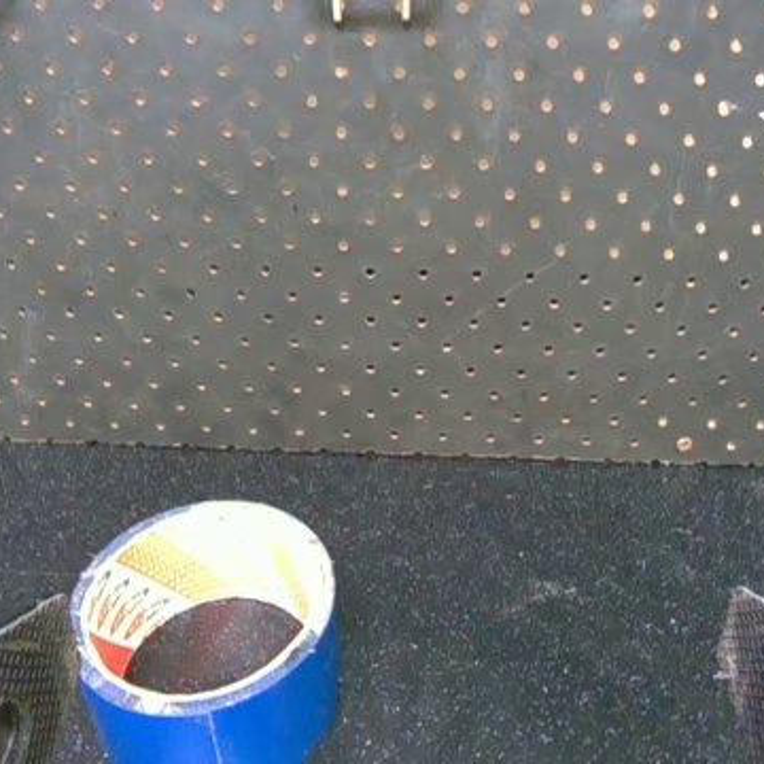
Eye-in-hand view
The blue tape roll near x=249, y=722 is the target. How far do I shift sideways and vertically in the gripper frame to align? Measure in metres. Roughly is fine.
Left: 0.05 metres / down: 0.11 metres
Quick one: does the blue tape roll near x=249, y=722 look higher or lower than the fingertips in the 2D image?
Lower
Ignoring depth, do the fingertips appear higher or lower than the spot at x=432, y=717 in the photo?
Higher
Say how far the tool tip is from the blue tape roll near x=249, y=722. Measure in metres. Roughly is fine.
0.14 metres
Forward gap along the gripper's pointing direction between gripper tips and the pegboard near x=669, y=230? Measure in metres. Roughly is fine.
0.24 metres
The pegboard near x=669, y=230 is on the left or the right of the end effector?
Right
